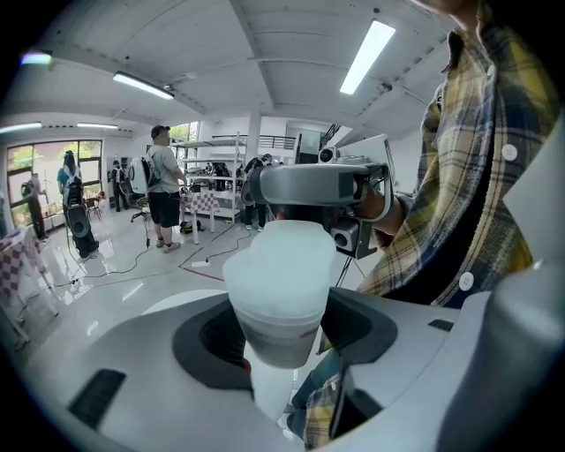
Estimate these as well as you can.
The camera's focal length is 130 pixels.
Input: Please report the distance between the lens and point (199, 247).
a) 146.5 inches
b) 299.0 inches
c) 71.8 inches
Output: c)
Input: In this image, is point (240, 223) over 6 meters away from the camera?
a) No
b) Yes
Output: a)
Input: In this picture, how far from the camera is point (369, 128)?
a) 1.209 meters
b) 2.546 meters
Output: b)
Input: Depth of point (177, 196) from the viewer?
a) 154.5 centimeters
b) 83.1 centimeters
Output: a)
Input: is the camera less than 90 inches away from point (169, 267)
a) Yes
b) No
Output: a)
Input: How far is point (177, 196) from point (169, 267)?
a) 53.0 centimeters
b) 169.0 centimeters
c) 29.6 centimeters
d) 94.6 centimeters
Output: d)
